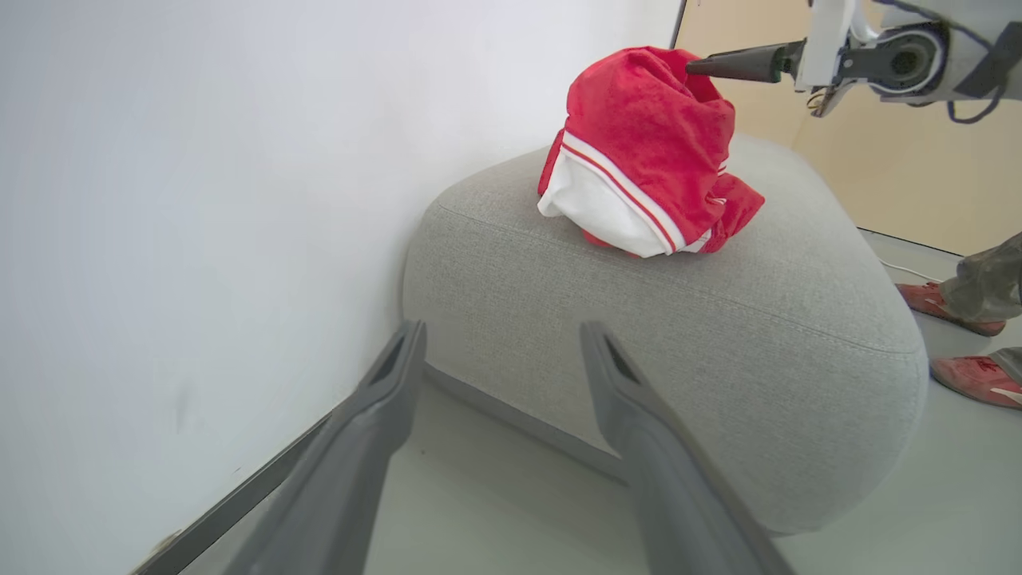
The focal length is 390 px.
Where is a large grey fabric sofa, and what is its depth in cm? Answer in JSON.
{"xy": [718, 336], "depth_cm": 34.6}
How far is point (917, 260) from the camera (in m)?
1.371
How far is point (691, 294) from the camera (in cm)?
35.4
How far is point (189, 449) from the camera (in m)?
0.363
